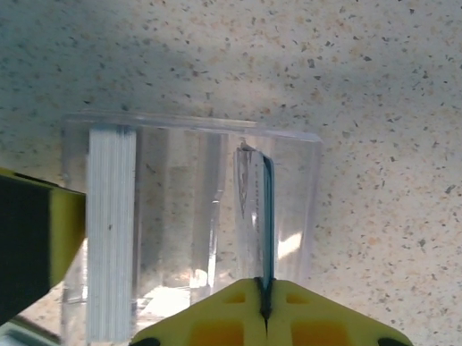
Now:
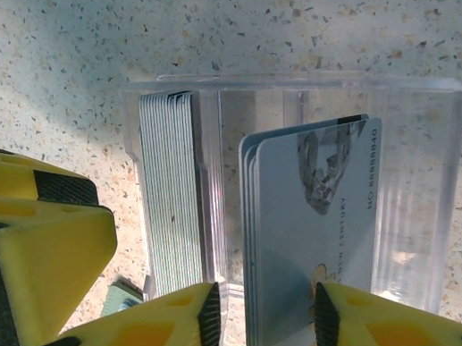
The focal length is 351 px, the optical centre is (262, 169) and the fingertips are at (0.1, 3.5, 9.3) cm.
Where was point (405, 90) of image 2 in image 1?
[285, 138]
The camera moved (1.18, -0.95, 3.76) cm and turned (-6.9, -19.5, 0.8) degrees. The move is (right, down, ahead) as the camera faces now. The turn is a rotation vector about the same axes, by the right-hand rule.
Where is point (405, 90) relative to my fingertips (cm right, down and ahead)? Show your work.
Match in image 1: (285, 138)
Lens distortion: small
Corrected for the turn = (285, 138) rotated by (6.9, 19.5, -0.8) degrees = (414, 88)
Disparity in x = 414 - 405 = 9 px, too small to triangulate
Estimated depth: about 12.8 cm
Right of the camera = (x - centre x) * depth / focal length = (405 - 262) * 12.8 / 351 = 5.2 cm
Down from the camera = (y - centre y) * depth / focal length = (90 - 169) * 12.8 / 351 = -2.9 cm
From the fingertips = (right, down, depth) - fingertips = (5.2, -2.9, 12.8) - (0.1, 3.5, 9.3) = (5.1, -6.4, 3.5) cm
Between the fingers? no
